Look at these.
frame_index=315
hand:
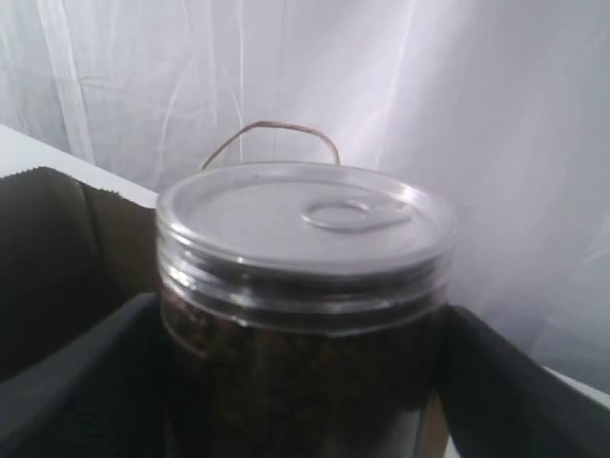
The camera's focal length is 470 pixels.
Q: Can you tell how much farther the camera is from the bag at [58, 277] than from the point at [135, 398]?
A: 0.15 meters
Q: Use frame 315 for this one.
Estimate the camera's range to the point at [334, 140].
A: 0.61 meters
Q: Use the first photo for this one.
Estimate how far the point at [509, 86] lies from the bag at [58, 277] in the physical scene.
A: 0.42 meters
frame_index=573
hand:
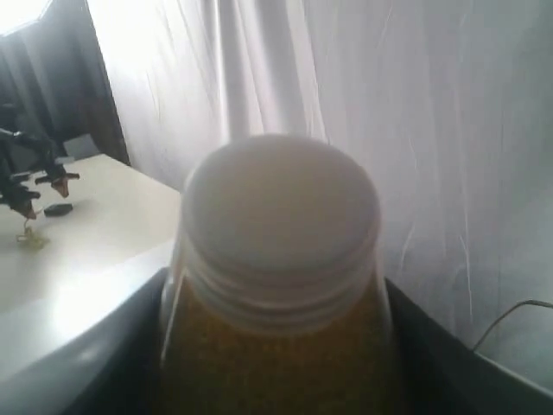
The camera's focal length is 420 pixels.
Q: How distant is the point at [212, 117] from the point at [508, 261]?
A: 0.97 meters
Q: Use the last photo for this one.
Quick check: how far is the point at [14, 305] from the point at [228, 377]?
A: 1.17 meters
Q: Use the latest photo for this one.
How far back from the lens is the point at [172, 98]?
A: 1.62 meters
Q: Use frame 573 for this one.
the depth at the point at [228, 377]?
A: 0.07 meters
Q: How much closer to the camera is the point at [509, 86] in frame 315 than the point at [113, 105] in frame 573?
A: 1.88 meters
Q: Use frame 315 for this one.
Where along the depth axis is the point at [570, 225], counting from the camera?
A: 0.49 meters
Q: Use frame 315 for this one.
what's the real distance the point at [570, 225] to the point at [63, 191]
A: 0.47 meters
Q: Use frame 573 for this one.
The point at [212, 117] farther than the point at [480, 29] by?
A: 0.79 meters
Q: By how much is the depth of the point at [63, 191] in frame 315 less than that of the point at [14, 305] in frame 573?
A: 0.79 meters
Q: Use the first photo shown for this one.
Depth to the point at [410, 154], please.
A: 0.54 meters
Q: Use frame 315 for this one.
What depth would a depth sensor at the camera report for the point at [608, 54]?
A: 0.40 meters
